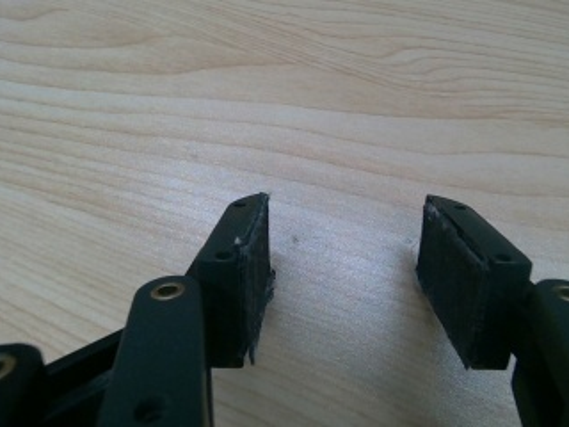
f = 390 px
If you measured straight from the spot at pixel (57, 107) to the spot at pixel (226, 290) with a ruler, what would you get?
12.0 centimetres
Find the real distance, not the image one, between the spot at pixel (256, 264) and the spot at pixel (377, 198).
5.7 centimetres
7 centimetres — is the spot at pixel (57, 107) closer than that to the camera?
No
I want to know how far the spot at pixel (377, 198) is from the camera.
12.2 centimetres
